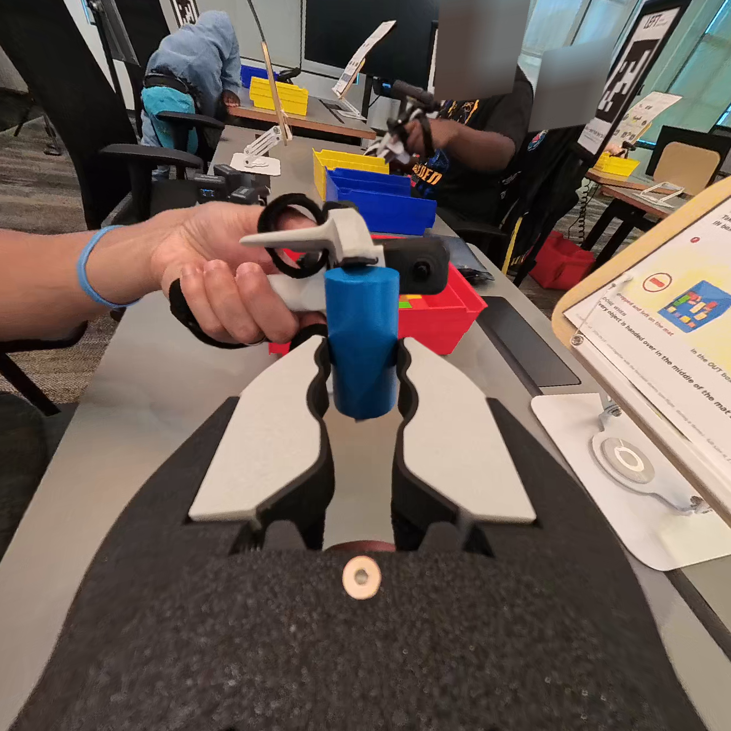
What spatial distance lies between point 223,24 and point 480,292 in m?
1.819

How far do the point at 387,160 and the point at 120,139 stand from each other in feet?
3.153

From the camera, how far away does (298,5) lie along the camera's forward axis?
346.8cm

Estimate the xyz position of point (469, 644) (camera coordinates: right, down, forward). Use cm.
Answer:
(1.4, 3.9, 4.3)

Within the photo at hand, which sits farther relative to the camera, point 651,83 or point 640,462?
point 651,83

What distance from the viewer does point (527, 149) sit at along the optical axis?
1.212 metres

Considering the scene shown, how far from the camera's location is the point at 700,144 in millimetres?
1799

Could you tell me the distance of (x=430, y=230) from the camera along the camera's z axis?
933 millimetres

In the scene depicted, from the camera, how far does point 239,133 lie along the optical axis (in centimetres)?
141.8

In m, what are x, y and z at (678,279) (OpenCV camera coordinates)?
(0.316, -0.087, 0.310)

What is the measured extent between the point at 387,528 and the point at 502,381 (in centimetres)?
29.5

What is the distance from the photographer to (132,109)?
347.2 centimetres

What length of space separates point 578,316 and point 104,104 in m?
1.516

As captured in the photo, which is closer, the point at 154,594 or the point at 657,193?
the point at 154,594

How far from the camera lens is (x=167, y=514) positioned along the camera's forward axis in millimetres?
62

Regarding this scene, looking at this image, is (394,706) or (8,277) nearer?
(394,706)

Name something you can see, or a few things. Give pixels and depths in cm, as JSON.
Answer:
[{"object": "grey table", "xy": [158, 375], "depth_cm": 37.3}, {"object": "red bin", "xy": [439, 316], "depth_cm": 41.3}]

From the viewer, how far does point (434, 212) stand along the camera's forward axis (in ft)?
2.741
